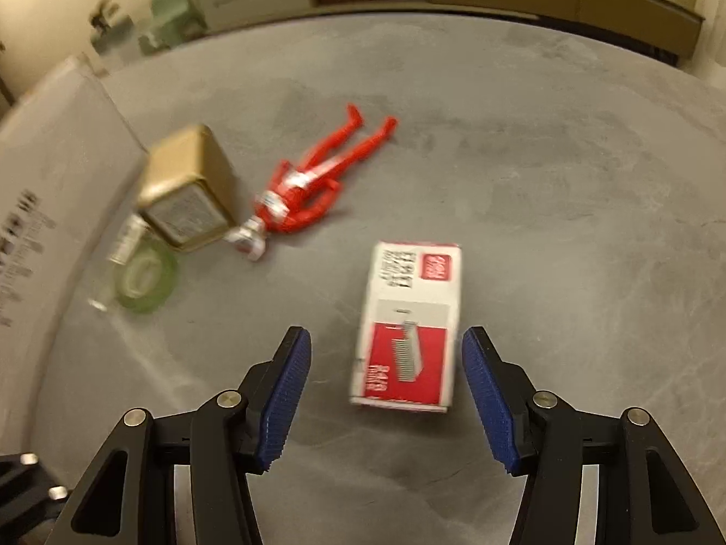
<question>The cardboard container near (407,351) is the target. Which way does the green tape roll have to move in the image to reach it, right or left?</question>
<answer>right</answer>
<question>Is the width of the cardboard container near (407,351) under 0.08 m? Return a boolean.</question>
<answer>true</answer>
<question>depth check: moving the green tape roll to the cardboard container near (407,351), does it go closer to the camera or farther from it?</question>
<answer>closer</answer>
